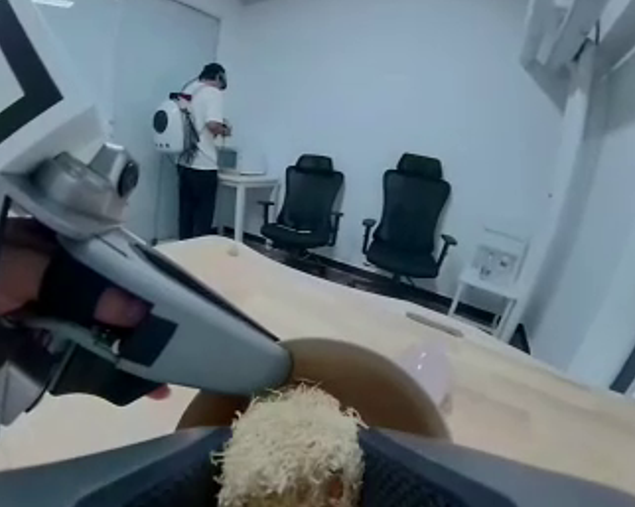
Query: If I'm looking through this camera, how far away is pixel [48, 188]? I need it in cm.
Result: 7.2 cm
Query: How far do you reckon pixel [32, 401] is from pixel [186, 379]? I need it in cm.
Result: 6.6 cm
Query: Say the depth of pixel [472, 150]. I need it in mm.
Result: 2111 mm
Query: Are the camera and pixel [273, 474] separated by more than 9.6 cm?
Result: no
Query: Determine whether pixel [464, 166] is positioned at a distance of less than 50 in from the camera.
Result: no
